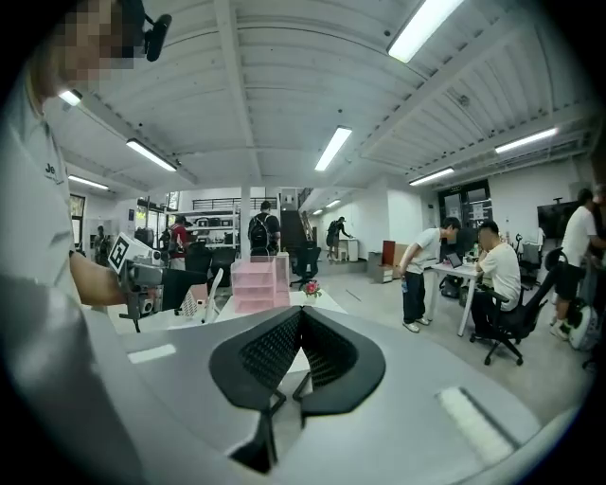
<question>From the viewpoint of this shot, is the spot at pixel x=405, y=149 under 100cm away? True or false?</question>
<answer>False</answer>
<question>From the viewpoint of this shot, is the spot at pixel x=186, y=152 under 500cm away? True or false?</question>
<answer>True</answer>
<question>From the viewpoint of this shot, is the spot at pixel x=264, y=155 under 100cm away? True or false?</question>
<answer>False</answer>
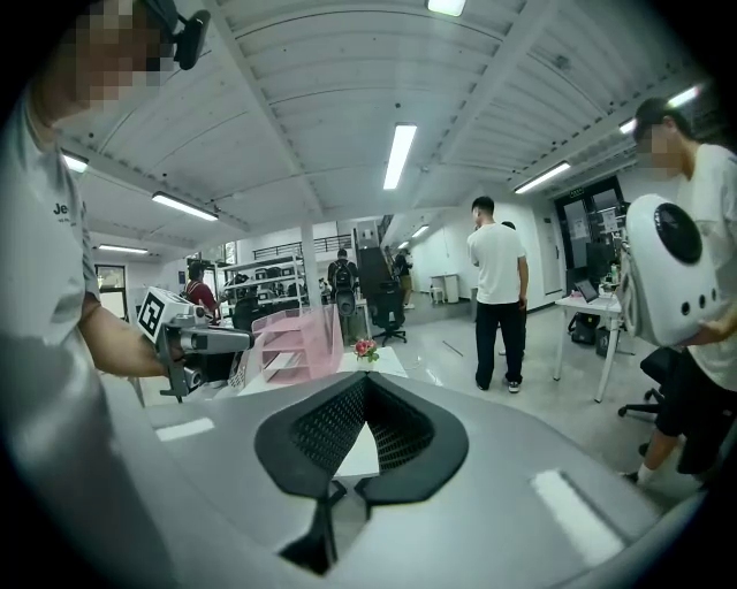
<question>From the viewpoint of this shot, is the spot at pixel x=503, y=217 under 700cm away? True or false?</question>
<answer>True</answer>
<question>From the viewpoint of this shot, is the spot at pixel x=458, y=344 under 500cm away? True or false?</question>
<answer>True</answer>
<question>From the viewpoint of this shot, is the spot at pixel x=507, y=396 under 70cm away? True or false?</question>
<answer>False</answer>
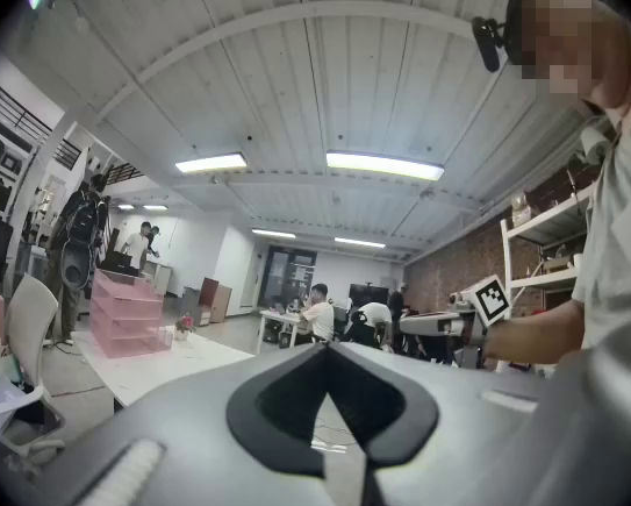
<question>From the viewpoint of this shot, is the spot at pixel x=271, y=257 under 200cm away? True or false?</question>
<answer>False</answer>
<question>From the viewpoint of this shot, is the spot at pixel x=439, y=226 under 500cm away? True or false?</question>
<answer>True</answer>
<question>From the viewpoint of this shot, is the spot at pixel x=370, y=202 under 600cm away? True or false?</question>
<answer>True</answer>
